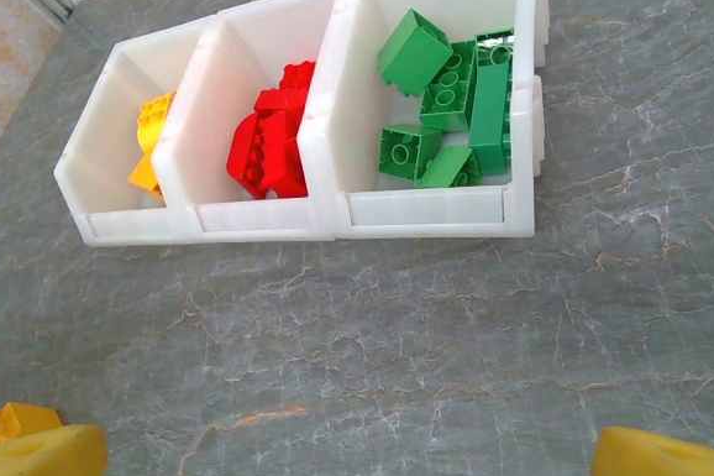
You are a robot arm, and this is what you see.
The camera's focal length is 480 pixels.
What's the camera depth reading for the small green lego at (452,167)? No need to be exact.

29 cm

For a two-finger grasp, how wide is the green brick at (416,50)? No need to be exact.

4 cm

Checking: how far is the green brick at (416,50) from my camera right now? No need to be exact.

31 cm

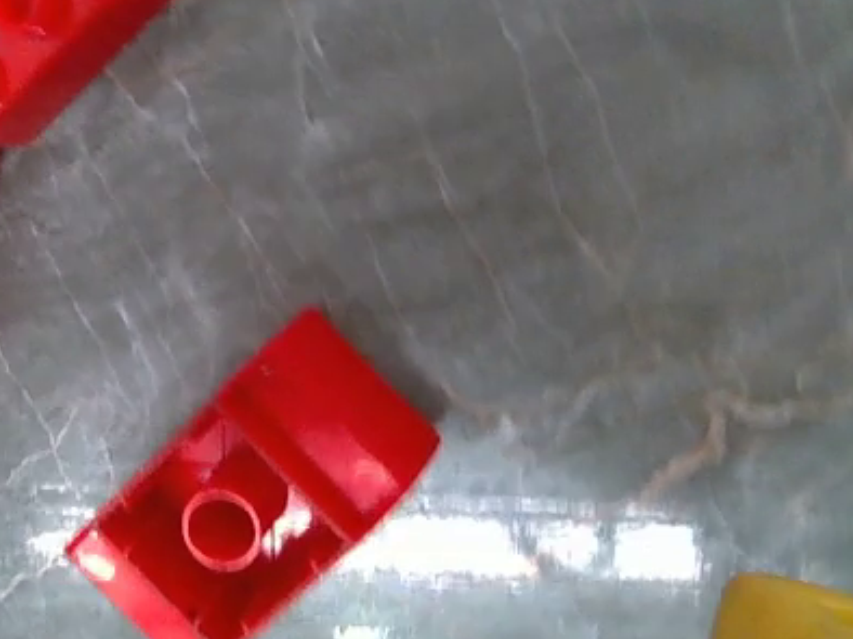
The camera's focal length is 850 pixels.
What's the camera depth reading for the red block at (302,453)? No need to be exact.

13 cm

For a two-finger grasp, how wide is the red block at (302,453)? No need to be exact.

3 cm

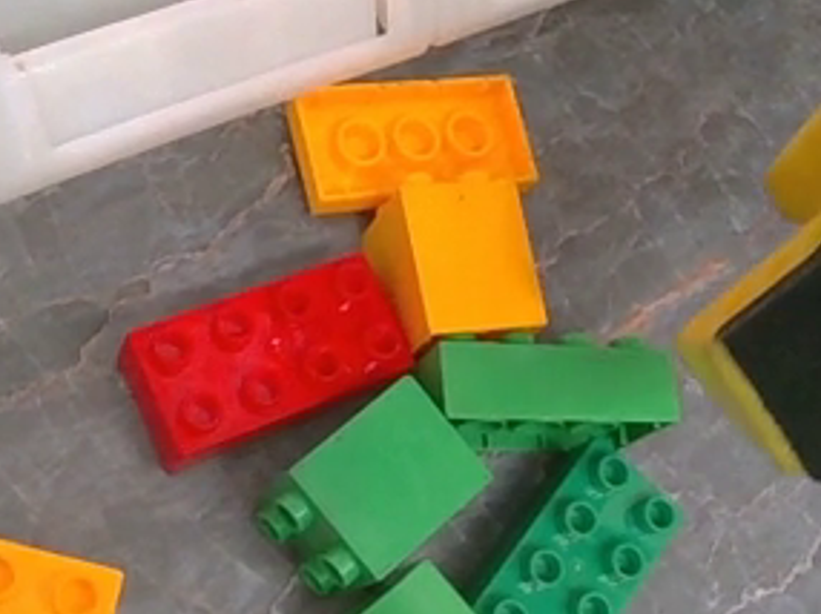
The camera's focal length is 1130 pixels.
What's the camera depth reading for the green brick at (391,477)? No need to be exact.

25 cm

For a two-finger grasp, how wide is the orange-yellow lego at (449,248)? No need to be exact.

4 cm

